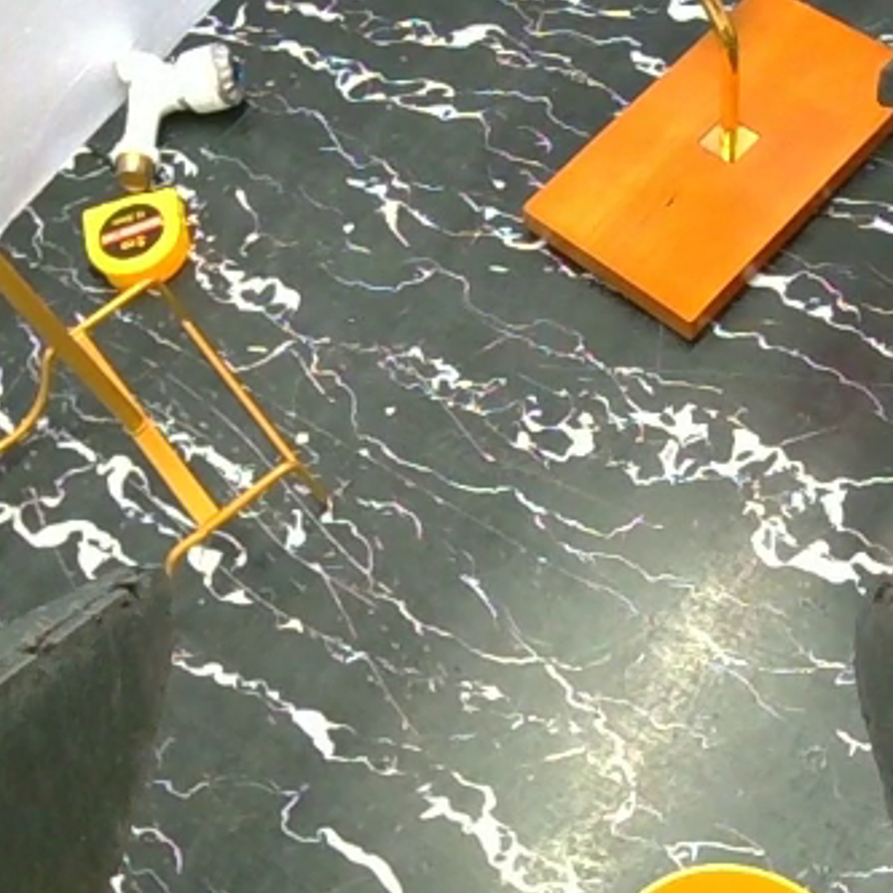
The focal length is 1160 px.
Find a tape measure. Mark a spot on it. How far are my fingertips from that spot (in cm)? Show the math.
Where the fingertips would meet: pixel (507, 594), depth ~ 14.9 cm
Tape measure: pixel (132, 229), depth ~ 67.1 cm
Ahead = object depth - fingertip depth = 67.1 - 14.9 = 52.2 cm
Right of the fingertips ~ -22.6 cm
Down from the fingertips ~ -14.9 cm
Total distance = sqrt(ahead**2 + right**2 + down**2) = sqrt(52.2**2 + (-22.6)**2 + (-14.9)**2) = 58.8 cm
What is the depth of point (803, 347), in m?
0.601
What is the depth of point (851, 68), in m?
0.655
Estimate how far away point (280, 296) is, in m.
0.658
